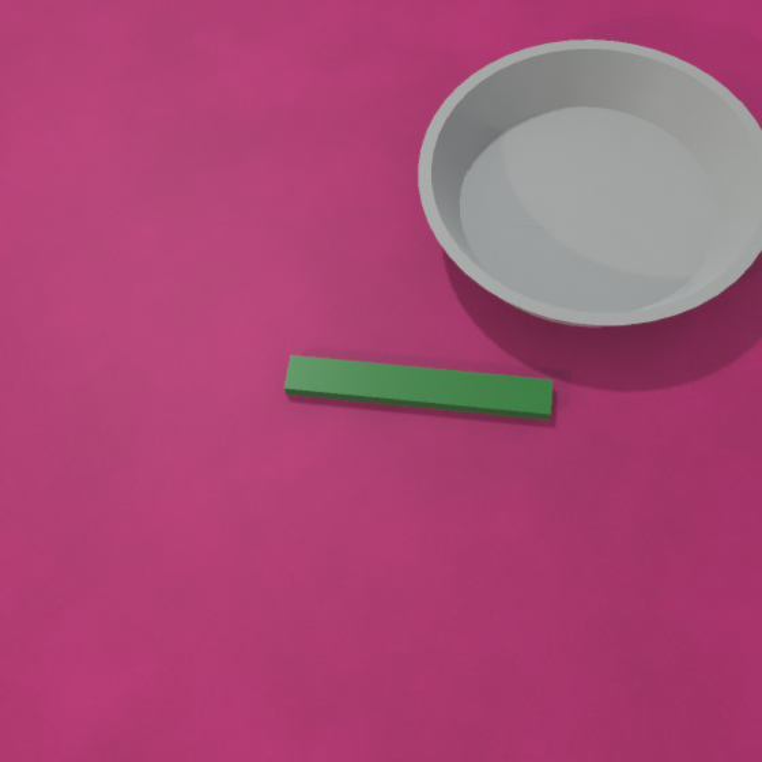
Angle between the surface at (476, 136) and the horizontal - 62 degrees
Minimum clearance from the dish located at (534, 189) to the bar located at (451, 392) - 1.7cm
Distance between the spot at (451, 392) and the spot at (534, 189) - 7.7cm
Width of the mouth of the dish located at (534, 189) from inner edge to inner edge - 9.8cm
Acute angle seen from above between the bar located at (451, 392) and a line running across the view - 8 degrees
